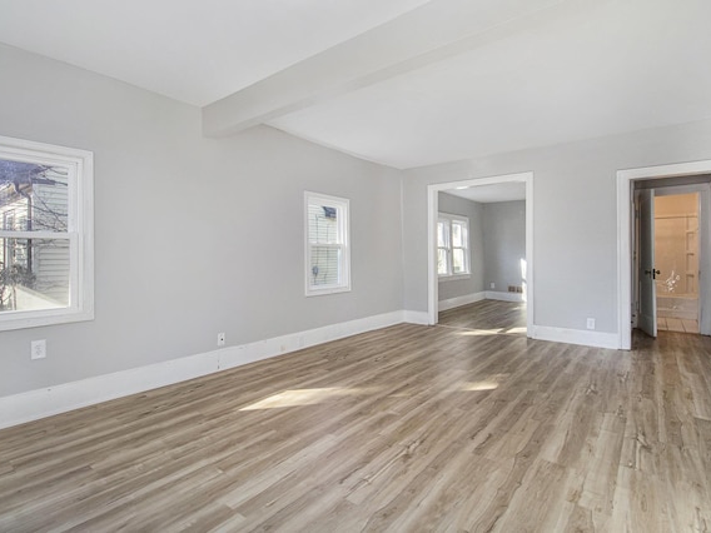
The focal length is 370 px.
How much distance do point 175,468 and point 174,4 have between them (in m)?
2.73

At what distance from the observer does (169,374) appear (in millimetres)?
3563

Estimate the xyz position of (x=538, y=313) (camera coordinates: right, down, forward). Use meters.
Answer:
(2.59, 0.66, 5.17)

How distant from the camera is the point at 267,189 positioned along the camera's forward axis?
444 cm

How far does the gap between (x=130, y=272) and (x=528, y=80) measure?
3798 mm

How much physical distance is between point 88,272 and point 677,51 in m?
4.82

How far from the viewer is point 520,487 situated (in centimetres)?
190

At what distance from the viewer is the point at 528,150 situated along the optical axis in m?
5.21

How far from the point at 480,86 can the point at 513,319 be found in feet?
15.4

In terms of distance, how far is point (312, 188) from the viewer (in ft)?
16.4

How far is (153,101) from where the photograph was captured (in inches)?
136

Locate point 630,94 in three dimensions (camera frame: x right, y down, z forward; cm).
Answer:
(255, -159, 338)

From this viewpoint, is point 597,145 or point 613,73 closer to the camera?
point 613,73

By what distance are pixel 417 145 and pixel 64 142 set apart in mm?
3832

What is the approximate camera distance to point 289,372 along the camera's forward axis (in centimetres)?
386

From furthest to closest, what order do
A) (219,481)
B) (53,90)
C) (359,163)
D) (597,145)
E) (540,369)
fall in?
(359,163), (597,145), (540,369), (53,90), (219,481)

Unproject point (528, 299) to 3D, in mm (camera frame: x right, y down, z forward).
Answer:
(2490, 475, 5267)

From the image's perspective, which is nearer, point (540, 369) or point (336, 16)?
point (336, 16)

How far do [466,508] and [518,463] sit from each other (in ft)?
1.80

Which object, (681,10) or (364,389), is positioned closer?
(681,10)

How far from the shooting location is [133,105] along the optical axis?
3.34 meters

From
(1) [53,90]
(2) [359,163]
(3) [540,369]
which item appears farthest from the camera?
(2) [359,163]

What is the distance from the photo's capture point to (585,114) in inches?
153
